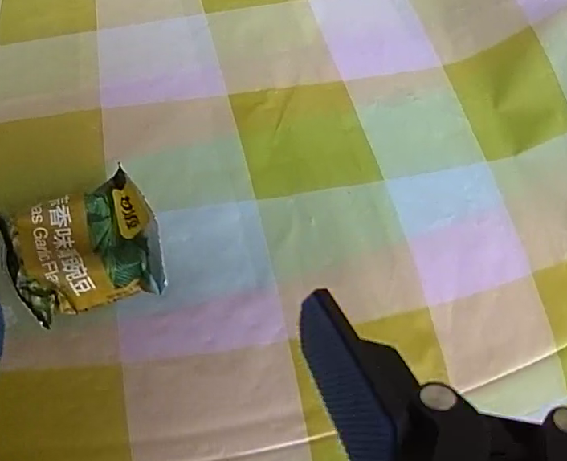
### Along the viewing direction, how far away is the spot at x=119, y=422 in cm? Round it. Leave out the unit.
15

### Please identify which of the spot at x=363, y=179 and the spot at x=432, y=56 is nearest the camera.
spot at x=363, y=179

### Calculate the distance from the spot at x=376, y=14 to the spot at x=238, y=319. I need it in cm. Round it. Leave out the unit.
17

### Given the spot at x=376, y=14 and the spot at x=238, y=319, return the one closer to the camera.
spot at x=238, y=319

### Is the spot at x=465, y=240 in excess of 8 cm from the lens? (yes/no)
yes

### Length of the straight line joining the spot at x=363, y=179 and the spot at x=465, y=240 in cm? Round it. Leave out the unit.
5

